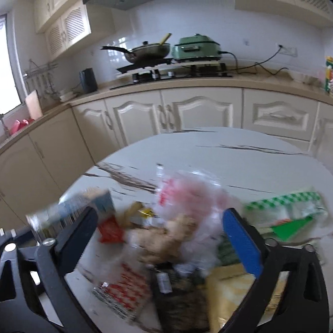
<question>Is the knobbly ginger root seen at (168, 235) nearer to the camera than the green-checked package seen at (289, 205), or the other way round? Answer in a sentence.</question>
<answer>In the depth comparison of the green-checked package seen at (289, 205) and the knobbly ginger root seen at (168, 235), the closer one is the knobbly ginger root.</answer>
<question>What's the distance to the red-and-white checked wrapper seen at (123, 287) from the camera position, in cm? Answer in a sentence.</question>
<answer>The red-and-white checked wrapper seen at (123, 287) has a depth from the camera of 13.5 centimetres.</answer>
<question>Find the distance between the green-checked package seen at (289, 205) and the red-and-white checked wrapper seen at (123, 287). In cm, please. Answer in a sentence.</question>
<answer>The distance of the green-checked package seen at (289, 205) from the red-and-white checked wrapper seen at (123, 287) is about 23.3 centimetres.</answer>
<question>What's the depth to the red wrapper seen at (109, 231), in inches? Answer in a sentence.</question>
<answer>From the lens, the red wrapper seen at (109, 231) is about 7.1 inches away.</answer>
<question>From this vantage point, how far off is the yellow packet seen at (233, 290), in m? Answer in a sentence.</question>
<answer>Relative to the camera, the yellow packet seen at (233, 290) sits at a depth of 0.107 metres.</answer>
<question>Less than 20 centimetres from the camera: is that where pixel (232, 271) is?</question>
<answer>yes</answer>
